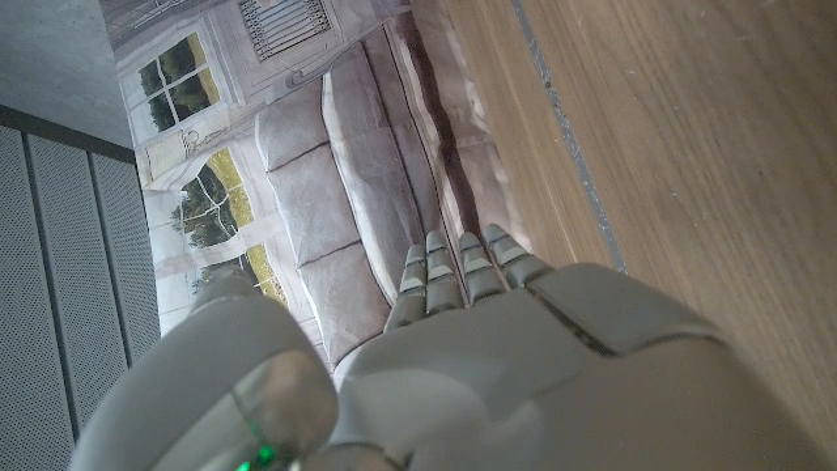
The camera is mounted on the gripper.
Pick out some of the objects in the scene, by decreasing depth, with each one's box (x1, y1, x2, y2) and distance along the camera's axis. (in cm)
printed room poster: [101, 0, 526, 368]; 56.6 cm
grey tape strip: [511, 0, 628, 273]; 29.7 cm

